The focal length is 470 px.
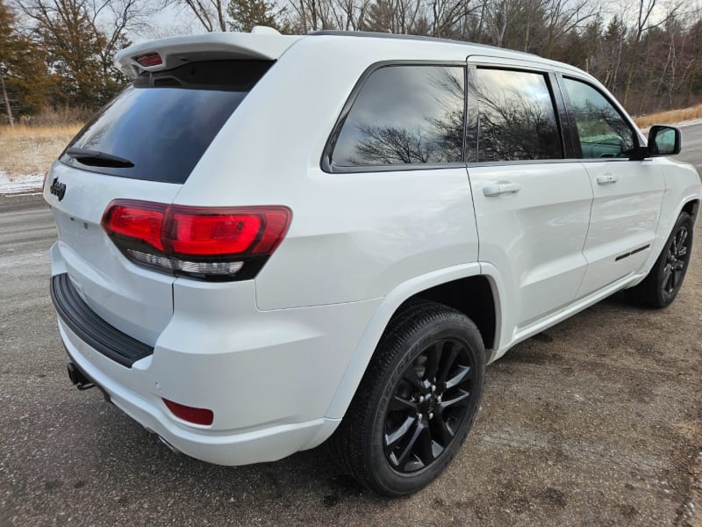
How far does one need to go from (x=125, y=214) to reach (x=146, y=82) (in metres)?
0.79

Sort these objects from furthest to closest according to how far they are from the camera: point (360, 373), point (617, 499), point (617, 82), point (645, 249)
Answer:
point (617, 82)
point (645, 249)
point (617, 499)
point (360, 373)

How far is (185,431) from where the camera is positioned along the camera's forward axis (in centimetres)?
157

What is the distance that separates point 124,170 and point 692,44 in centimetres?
5925

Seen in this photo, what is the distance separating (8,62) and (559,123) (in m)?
31.9

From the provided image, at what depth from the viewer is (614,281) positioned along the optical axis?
3.31 m

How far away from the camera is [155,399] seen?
1.60 metres

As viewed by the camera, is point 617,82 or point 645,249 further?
point 617,82

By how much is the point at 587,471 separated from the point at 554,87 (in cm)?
202

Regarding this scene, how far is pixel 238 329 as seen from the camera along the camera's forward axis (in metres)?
1.44

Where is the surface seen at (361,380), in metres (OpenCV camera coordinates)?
(0.04, 0.45, 1.82)

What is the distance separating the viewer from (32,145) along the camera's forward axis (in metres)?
18.2

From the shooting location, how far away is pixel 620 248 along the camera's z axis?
124 inches

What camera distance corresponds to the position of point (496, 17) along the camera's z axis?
34.9 m

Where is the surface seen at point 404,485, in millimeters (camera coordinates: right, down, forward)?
(225, 938, 1994)

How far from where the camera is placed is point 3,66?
25344mm

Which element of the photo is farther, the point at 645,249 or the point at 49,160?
the point at 49,160

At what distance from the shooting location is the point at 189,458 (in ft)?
7.45

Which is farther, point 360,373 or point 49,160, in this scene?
point 49,160

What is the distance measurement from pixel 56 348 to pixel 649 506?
3634mm

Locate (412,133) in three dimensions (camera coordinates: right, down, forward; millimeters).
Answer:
(255, -534, 1941)

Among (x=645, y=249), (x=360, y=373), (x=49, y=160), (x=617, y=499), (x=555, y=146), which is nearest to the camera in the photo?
(x=360, y=373)

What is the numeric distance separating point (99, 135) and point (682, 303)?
15.3 ft
